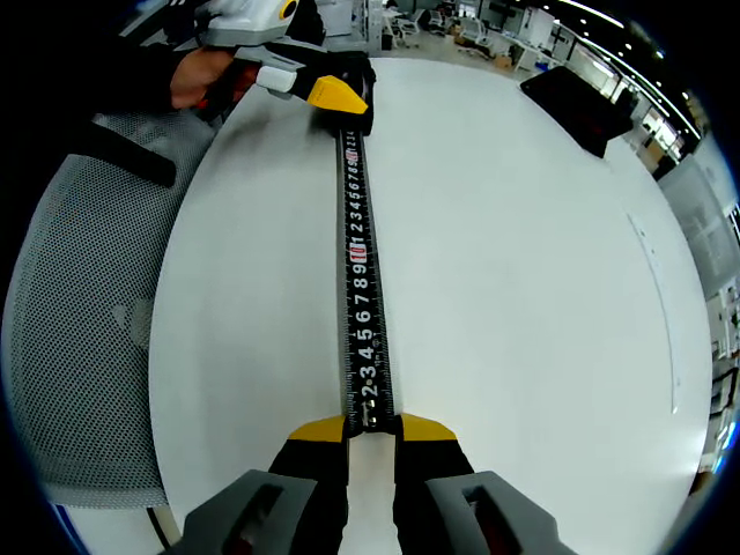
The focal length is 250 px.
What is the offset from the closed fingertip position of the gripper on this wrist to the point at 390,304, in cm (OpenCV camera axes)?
(0.7, -5.5, 2.4)

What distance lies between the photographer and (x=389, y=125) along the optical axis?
21.6 centimetres

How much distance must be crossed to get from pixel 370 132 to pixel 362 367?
0.214m

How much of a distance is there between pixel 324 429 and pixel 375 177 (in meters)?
0.182

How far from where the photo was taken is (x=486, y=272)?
0.157 meters

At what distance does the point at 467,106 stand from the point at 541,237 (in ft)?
0.699

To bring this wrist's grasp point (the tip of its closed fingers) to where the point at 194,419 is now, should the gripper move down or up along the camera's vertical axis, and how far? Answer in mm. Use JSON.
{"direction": "down", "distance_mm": 25}

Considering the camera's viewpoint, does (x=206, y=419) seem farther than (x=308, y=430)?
Yes

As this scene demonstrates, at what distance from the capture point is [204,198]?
186 millimetres

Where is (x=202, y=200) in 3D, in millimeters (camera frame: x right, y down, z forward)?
(-166, -92, 185)

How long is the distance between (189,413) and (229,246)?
5.11 inches

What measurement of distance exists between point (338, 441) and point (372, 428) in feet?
0.095

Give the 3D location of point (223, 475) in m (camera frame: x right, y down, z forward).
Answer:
(-0.101, 0.123, 0.108)

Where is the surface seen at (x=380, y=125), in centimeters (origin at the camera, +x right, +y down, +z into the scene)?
(0.9, -17.9, 21.6)

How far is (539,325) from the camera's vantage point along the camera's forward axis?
14.4 cm

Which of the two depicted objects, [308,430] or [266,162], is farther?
[266,162]

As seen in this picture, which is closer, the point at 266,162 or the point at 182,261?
the point at 182,261

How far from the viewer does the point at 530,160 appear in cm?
20.4

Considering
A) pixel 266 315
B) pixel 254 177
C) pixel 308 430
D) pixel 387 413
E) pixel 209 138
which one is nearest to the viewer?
pixel 308 430

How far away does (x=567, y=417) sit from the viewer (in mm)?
121

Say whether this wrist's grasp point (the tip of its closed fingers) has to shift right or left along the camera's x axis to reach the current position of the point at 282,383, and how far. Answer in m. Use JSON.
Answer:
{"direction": "left", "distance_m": 0.058}

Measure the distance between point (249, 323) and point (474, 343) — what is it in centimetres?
14.4

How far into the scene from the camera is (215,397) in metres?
0.127

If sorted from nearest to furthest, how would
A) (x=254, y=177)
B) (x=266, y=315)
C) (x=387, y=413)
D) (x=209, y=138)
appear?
(x=387, y=413)
(x=266, y=315)
(x=254, y=177)
(x=209, y=138)

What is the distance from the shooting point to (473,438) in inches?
4.78

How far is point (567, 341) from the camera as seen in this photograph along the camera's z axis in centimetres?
14.0

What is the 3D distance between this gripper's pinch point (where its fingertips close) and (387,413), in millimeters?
18
